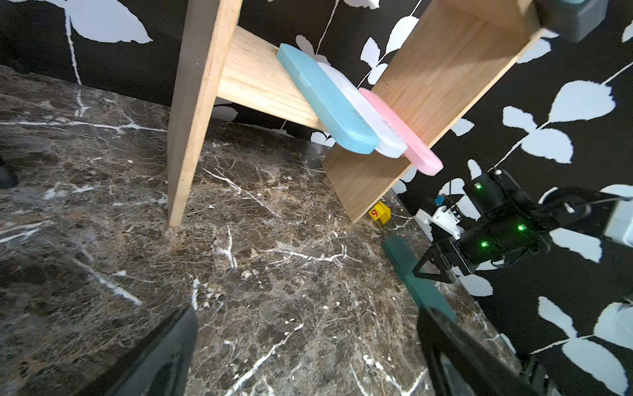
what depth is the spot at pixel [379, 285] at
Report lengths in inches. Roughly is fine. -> Somewhere near 18 in.
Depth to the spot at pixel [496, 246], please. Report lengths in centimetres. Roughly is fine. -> Around 37 cm.
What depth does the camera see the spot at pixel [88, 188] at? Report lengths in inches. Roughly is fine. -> Roughly 11 in.
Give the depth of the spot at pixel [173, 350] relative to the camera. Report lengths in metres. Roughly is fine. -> It's roughly 0.07 m from the lens.
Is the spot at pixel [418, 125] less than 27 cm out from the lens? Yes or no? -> No.
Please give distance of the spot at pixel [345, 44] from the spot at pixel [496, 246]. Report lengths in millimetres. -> roughly 531 mm
